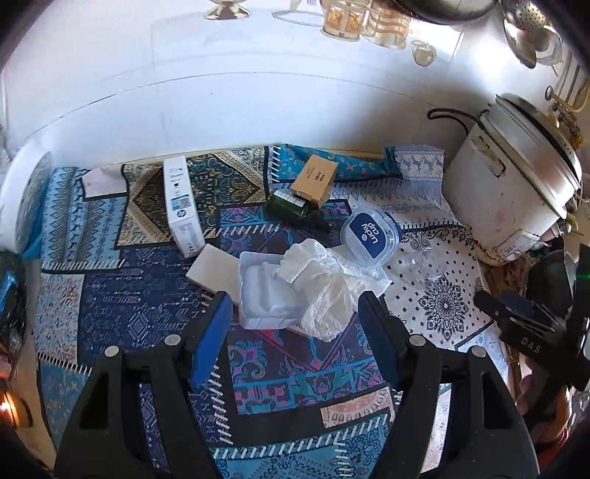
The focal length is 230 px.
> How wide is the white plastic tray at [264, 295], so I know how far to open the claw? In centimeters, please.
5.2 centimeters
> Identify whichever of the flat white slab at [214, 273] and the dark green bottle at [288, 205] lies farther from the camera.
the dark green bottle
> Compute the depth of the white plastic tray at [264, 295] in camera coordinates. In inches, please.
7.8 inches
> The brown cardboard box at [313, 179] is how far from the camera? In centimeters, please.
28.5 centimeters
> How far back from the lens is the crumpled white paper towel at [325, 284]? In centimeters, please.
19.6 centimeters
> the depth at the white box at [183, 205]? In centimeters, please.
21.7 centimeters
